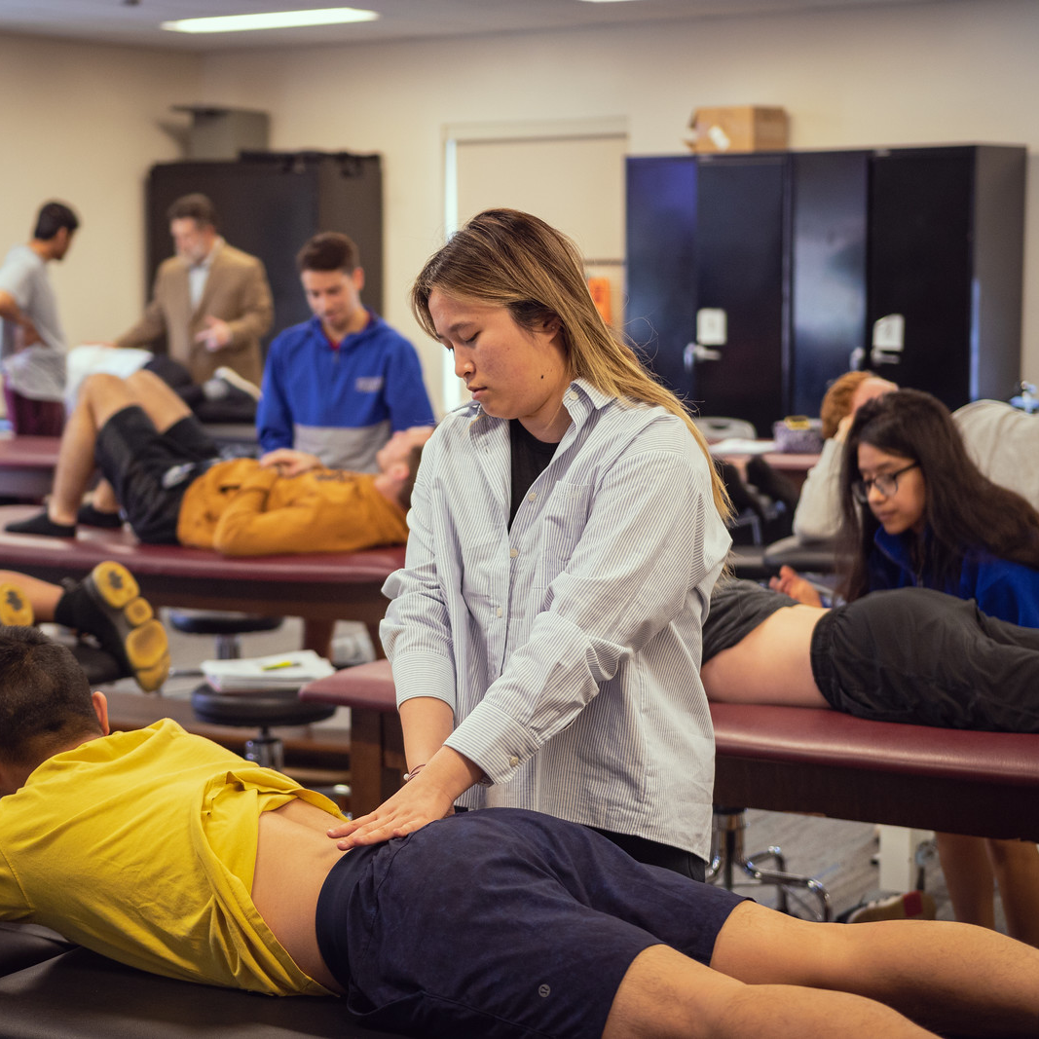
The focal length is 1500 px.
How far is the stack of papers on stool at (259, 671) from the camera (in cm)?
339.1
